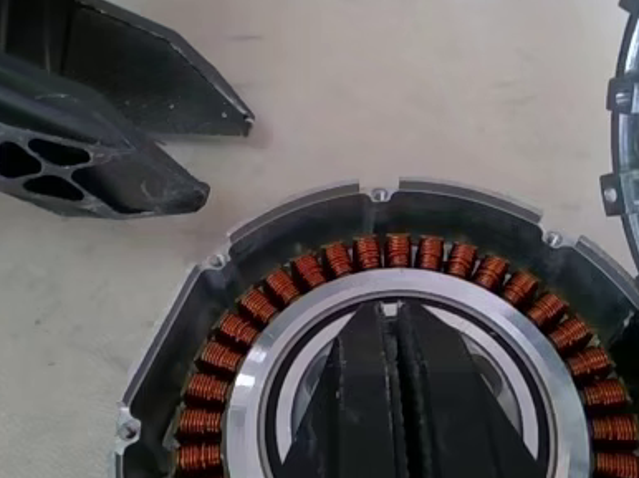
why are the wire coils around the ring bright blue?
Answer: they aren't blue, they're copper-orange
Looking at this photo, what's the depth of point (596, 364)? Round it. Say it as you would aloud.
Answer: Eleven centimetres
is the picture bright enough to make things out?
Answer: yeah, it's evenly lit and easy to make out, though a bit soft.
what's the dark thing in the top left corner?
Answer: it looks like a black gripper finger with a pointed tip and some holes in its side.
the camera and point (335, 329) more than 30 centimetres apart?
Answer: No
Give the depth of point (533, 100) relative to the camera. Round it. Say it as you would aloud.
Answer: Seventeen centimetres
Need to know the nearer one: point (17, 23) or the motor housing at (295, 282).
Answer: The motor housing at (295, 282)
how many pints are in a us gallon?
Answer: 8 pints
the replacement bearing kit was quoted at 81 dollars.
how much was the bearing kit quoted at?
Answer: 81 dollars
